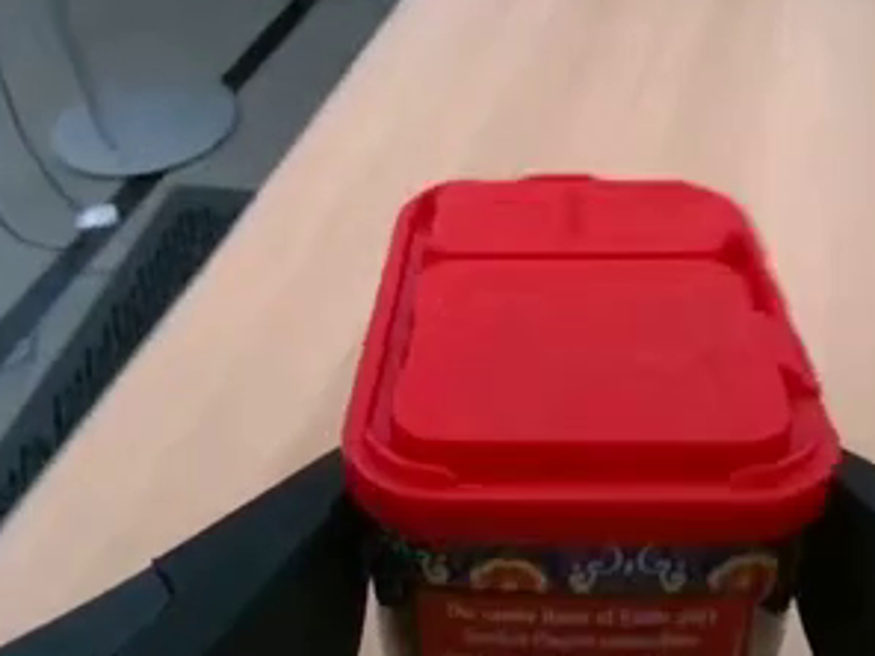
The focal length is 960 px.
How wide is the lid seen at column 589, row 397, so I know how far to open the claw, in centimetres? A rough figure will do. 4 cm wide.
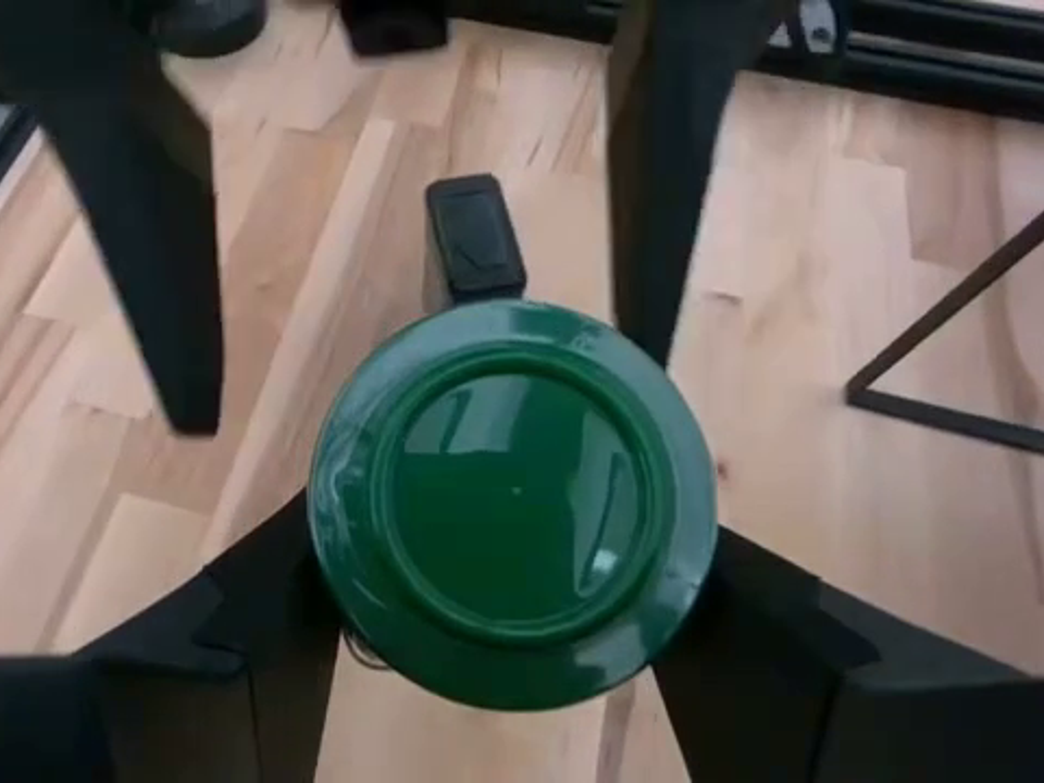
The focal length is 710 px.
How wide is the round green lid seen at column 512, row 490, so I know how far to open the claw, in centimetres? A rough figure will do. 4 cm wide.
